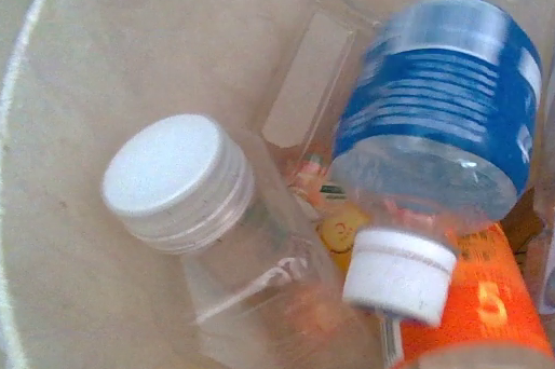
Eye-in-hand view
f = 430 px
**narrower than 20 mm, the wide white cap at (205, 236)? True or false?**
false

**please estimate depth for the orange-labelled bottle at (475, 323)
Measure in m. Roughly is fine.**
0.13 m

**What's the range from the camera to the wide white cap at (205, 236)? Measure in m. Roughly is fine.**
0.12 m

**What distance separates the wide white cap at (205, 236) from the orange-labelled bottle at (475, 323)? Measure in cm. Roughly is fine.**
8 cm

